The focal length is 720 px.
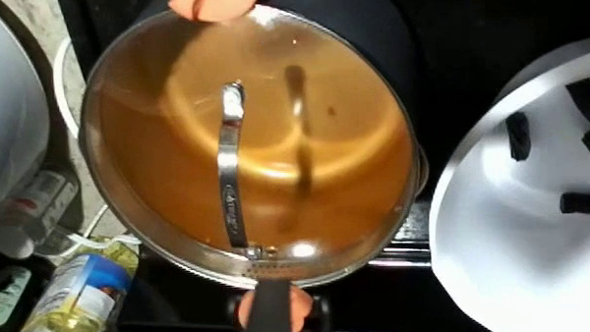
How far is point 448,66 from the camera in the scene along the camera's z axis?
57.9 centimetres

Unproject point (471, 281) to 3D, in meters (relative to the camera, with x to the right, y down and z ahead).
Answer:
(0.142, 0.092, 0.564)

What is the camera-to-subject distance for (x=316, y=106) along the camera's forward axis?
60.6 centimetres

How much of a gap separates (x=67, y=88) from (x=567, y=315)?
491 millimetres

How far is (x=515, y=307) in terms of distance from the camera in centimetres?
58.5

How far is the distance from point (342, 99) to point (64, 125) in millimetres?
298

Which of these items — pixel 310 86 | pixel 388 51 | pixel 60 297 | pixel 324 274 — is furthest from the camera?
pixel 60 297

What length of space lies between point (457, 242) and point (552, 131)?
129 millimetres

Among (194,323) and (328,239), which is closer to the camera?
(328,239)

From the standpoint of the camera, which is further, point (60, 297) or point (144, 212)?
point (60, 297)

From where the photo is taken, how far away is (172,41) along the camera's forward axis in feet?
1.877

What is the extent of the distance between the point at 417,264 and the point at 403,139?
0.785 feet

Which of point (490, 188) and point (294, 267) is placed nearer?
point (294, 267)

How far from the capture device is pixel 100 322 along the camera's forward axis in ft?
2.445

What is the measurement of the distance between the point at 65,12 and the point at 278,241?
9.87 inches

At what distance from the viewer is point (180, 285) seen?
0.753 meters

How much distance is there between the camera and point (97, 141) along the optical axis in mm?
513

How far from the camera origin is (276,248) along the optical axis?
1.903ft

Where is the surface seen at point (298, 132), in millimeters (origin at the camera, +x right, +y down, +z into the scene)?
(4, -29, 624)

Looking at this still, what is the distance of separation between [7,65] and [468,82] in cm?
38.8

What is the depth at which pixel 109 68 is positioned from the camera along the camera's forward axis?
1.590 ft

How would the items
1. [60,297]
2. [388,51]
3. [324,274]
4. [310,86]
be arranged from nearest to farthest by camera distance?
[388,51] → [324,274] → [310,86] → [60,297]

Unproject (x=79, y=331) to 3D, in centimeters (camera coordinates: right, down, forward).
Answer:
(-22.2, 17.2, 75.3)
